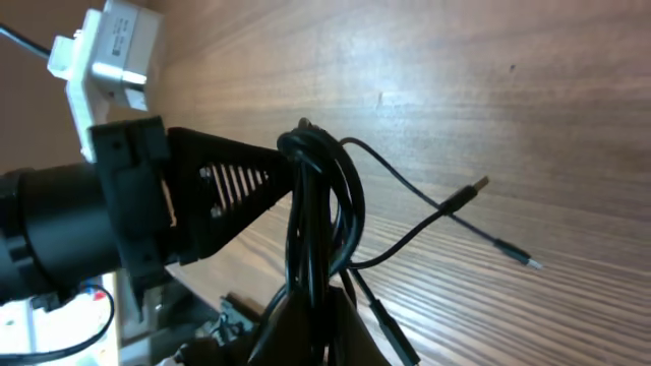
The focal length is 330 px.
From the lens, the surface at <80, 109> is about 15 cm away.
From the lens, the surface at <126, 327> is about 198 cm away.
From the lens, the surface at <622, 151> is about 23 cm away.
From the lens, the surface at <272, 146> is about 51 cm away.
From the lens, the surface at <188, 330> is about 247 cm away.
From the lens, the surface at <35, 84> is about 71 cm away.
